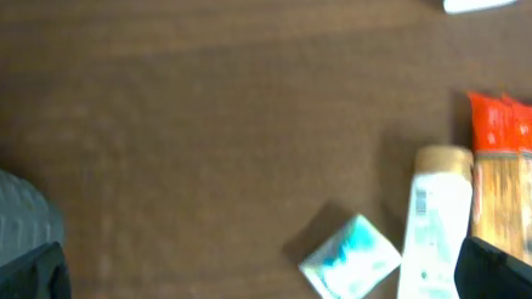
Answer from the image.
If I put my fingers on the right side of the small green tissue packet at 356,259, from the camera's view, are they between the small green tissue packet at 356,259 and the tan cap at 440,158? Yes.
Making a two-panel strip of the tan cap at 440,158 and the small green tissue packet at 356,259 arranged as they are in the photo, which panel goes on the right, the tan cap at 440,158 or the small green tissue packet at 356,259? The tan cap.
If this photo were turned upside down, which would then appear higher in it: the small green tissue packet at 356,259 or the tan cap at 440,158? The small green tissue packet.
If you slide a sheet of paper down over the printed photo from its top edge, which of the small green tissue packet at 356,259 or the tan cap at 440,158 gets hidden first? The tan cap.
